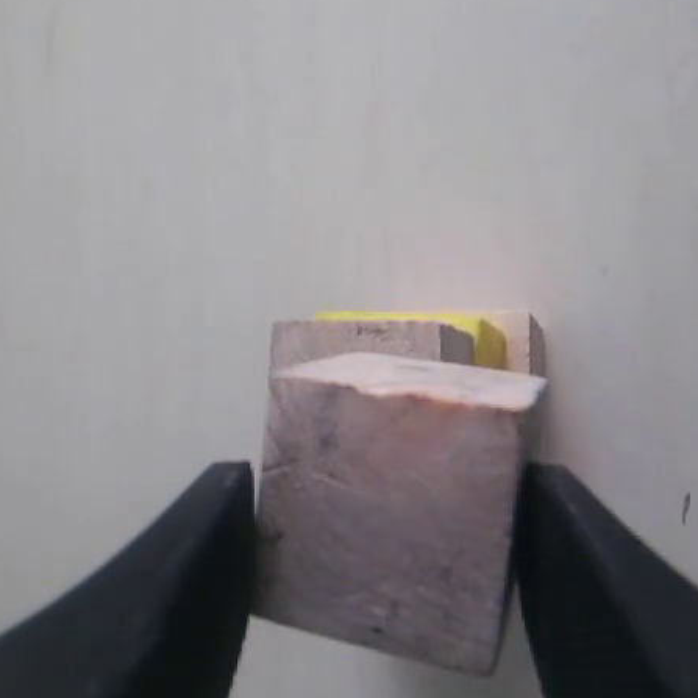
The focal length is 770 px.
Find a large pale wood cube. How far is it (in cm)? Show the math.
Location: (395, 453)
Opposite edges: (261, 484), (512, 526)
Size in pixels = sqrt((512 - 261)**2 + (526 - 484)**2) = 254 px
Actual size ~ 3.7 cm
Depth = focal length * actual size / size in pixels = 770 * 3.7 / 254 = 11.2 cm
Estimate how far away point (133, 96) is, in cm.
45.6
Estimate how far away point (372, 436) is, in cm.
11.1
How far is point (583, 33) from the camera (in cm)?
39.4
